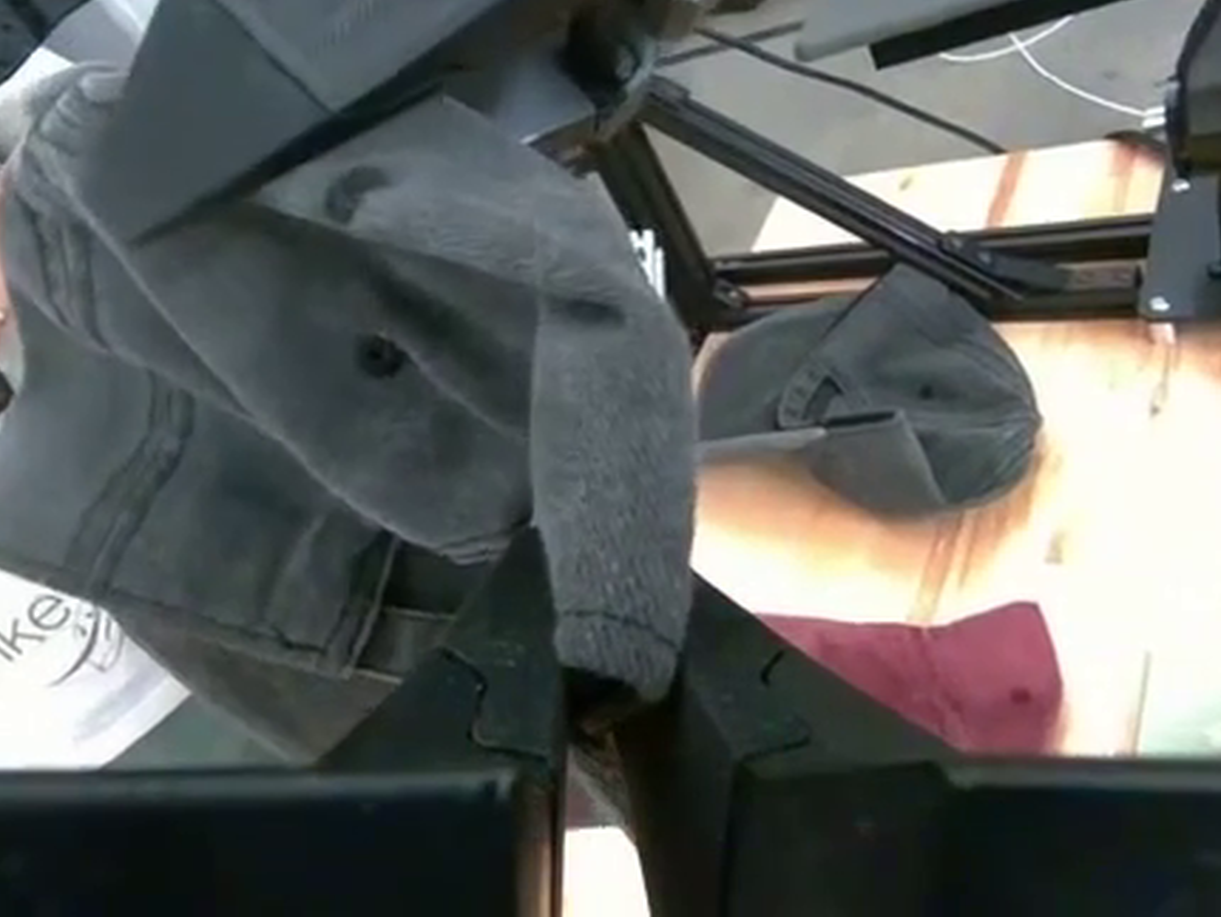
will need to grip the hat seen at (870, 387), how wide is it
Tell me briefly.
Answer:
21.2 centimeters wide.
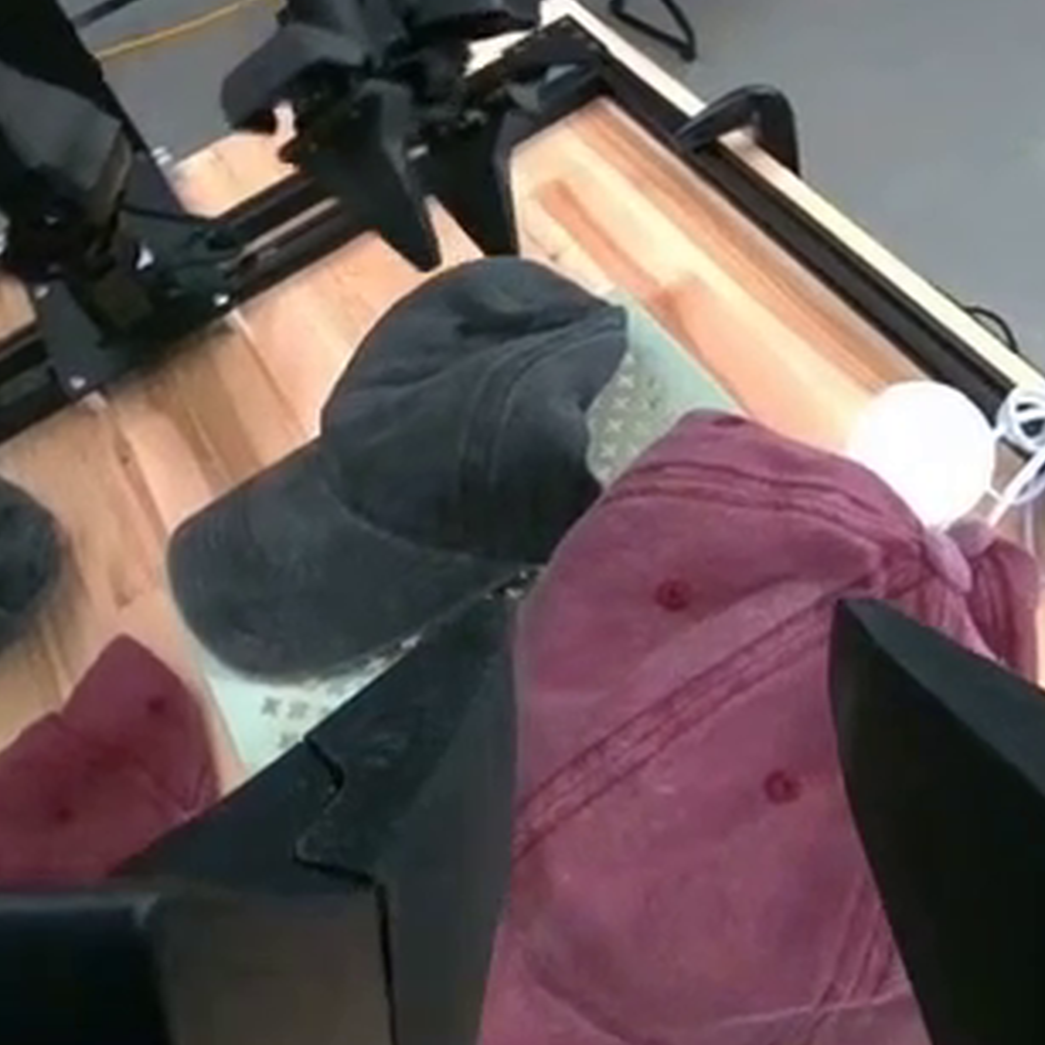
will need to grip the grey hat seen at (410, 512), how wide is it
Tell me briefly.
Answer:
9.8 centimeters wide.
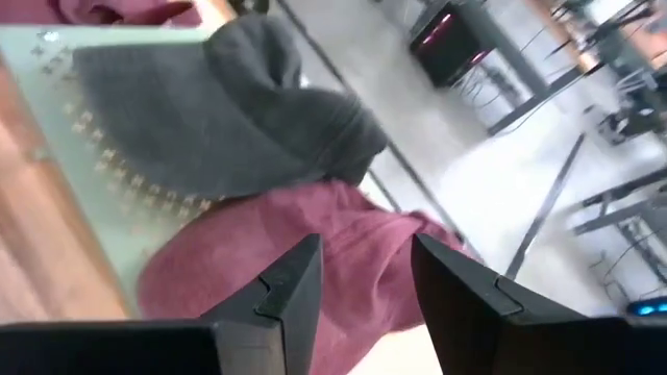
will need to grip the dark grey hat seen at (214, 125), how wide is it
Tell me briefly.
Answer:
15.6 centimeters wide.
